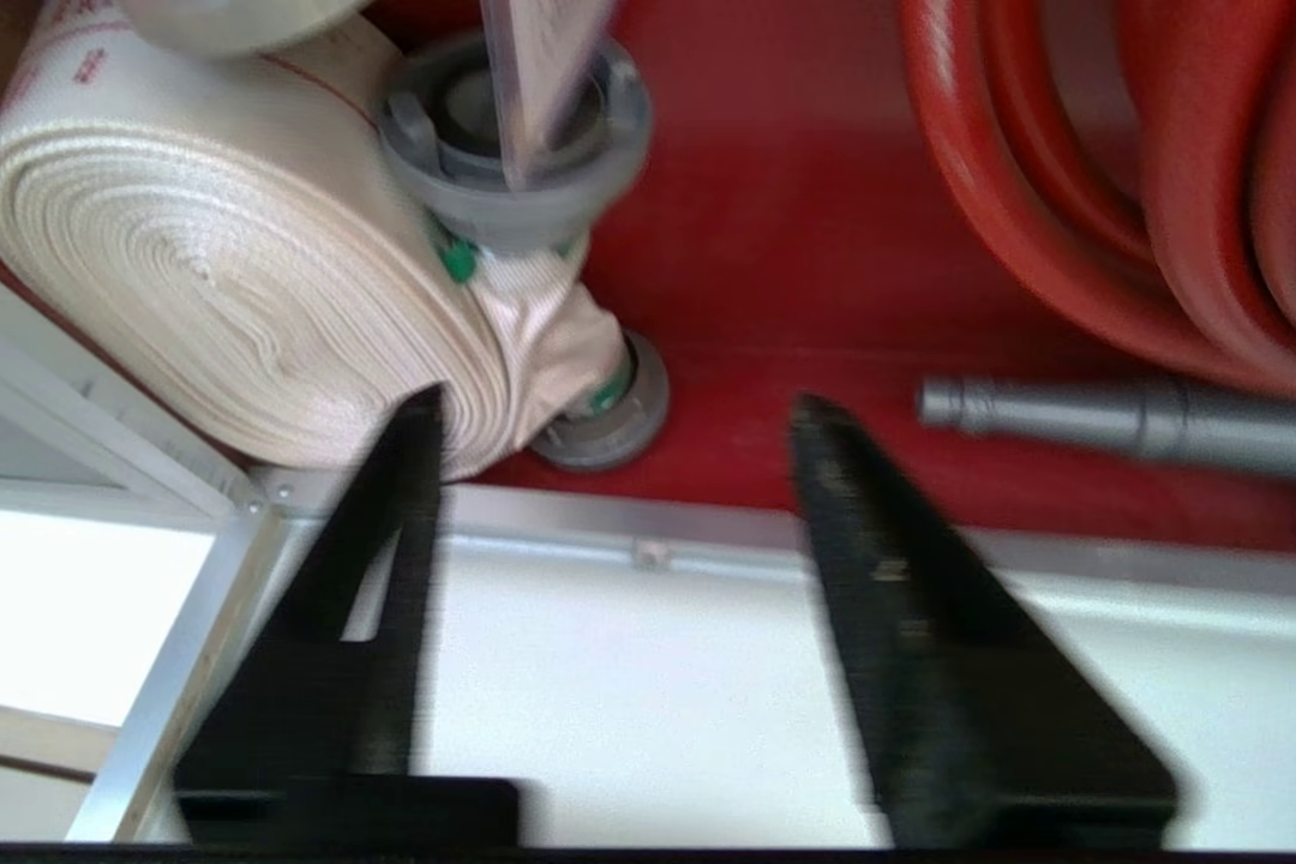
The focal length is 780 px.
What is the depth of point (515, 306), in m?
0.367
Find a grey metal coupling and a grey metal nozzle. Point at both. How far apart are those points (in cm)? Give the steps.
Grey metal coupling: pixel (492, 211), depth ≈ 29.3 cm
Grey metal nozzle: pixel (1108, 415), depth ≈ 40.5 cm
Gap across the image ≈ 32.0 cm
Depth gap = 40.5 - 29.3 = 11.2 cm
Straight-line distance = √(gap across the image² + depth gap²) = √(32.0² + 11.2²) = 33.9 cm
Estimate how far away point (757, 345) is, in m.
0.541
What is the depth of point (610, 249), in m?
0.476
